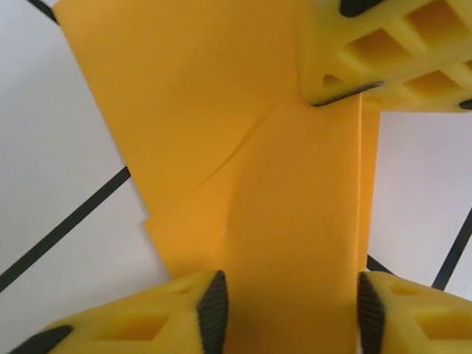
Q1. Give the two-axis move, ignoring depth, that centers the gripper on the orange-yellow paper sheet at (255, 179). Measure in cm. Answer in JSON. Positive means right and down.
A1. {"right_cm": -1.1, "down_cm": -1.7}

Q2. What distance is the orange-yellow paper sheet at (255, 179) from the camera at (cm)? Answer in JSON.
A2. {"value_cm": 11.0}

